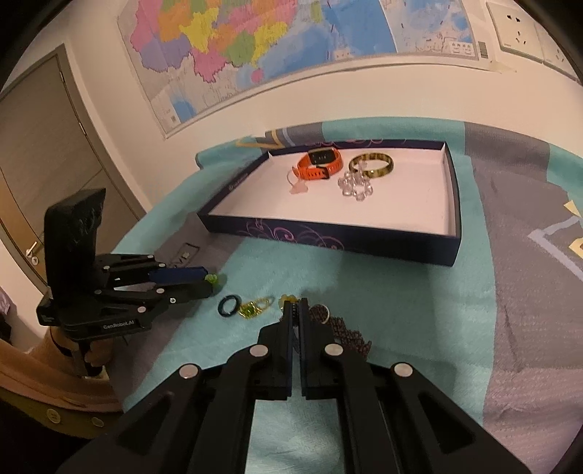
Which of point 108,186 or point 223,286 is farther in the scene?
point 108,186

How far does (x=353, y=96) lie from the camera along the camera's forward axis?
0.306 m

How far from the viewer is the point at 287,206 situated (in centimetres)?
27.0

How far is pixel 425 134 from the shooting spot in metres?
0.272

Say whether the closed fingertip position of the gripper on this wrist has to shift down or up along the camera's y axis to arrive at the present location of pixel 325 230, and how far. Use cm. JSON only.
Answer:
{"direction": "up", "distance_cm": 5.4}

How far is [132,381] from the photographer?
0.157 metres

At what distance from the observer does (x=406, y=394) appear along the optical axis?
53 mm

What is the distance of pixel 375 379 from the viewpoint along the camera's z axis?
0.219ft

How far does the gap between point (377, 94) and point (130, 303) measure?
1.405 ft

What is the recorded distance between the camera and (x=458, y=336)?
107mm

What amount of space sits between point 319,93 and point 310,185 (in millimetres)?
206

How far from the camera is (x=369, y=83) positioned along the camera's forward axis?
0.901ft

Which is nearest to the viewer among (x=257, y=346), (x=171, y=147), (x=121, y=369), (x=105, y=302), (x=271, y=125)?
(x=257, y=346)

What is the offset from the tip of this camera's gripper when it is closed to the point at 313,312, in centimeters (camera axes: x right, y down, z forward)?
(1.4, 0.7, 2.8)

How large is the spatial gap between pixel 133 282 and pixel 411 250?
261mm

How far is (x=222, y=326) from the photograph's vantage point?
0.178m

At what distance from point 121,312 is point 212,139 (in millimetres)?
578

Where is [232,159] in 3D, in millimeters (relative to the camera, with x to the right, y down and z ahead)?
(-158, -241, 533)

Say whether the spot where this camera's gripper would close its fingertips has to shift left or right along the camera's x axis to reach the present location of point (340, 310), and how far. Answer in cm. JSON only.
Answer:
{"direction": "right", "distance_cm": 3.3}

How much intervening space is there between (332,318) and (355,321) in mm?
16

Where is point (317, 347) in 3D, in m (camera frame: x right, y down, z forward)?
(0.010, 0.038, 0.084)

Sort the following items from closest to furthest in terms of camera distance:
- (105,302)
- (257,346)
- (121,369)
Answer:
1. (257,346)
2. (105,302)
3. (121,369)

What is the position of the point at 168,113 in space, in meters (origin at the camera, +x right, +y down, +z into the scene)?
(-0.415, -0.461, 0.551)

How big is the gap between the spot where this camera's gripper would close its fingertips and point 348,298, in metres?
0.050

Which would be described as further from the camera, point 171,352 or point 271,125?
point 271,125

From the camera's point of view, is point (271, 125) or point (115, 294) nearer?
point (115, 294)

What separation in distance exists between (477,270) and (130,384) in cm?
33.6
